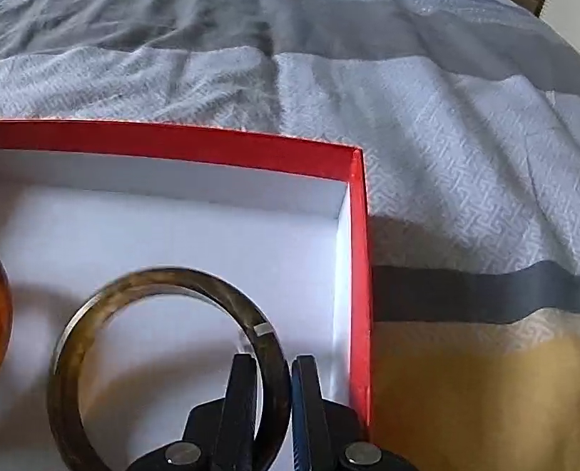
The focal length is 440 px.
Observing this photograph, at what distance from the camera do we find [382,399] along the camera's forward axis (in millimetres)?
132

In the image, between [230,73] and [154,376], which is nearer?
[154,376]

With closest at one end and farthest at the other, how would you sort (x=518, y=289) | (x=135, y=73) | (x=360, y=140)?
1. (x=518, y=289)
2. (x=360, y=140)
3. (x=135, y=73)

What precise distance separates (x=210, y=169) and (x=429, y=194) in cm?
9.9

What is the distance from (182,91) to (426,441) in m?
0.21

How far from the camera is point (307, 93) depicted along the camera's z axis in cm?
24.5

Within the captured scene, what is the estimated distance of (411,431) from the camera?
125mm

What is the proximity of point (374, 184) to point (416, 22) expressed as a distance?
0.25 metres

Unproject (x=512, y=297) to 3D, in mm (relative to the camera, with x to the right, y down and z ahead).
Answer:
(89, 24, 159)

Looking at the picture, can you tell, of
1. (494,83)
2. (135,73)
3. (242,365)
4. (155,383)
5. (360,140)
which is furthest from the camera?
(494,83)

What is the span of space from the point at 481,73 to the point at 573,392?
0.25m

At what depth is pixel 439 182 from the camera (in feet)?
0.66

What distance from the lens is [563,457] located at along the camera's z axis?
11.4cm

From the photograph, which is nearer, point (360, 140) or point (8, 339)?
point (8, 339)

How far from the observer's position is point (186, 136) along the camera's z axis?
16.0cm

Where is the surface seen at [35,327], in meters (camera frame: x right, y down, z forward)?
(-0.093, 0.033, 0.139)

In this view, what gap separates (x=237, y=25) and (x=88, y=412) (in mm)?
285

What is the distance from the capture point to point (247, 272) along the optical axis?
0.16 meters

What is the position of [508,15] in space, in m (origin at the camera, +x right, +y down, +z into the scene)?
(0.265, -0.269, 0.438)

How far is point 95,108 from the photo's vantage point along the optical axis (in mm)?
218

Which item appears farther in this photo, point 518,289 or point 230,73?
point 230,73

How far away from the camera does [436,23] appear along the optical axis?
1.198 ft

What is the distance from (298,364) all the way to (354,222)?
53 millimetres
